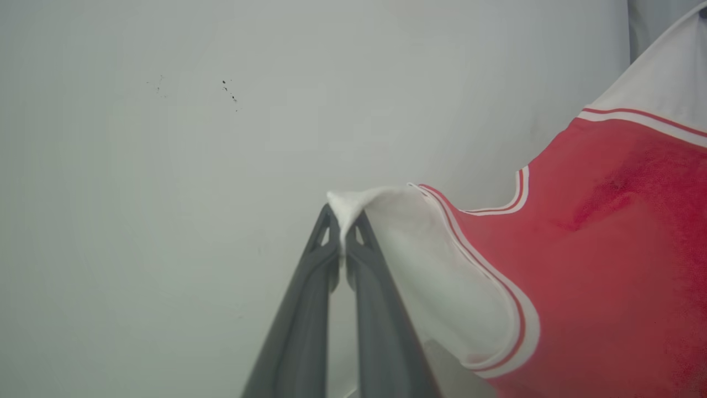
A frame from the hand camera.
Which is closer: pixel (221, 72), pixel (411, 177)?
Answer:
pixel (221, 72)
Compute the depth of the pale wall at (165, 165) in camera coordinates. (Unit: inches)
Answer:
16.0
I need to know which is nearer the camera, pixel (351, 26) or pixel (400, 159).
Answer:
pixel (351, 26)
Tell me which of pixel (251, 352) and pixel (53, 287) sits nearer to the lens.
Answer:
pixel (53, 287)
